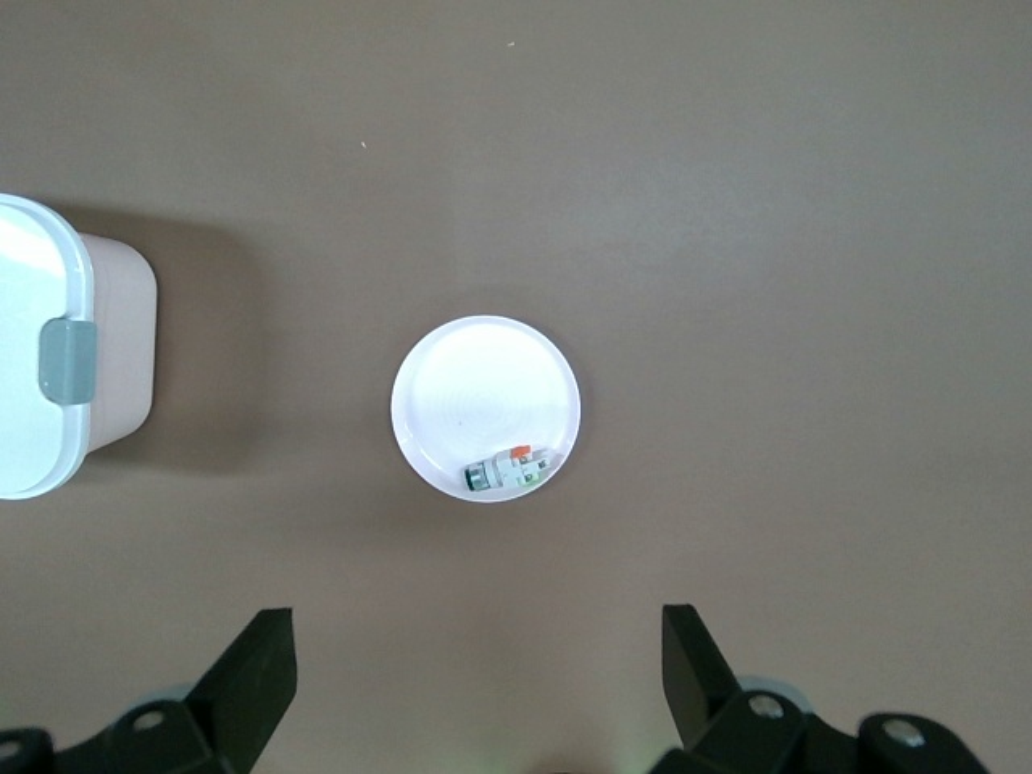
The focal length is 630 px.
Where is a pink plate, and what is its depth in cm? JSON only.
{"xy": [470, 387], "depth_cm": 61.8}
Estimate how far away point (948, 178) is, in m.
0.586
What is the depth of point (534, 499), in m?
0.639
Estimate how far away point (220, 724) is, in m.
0.114
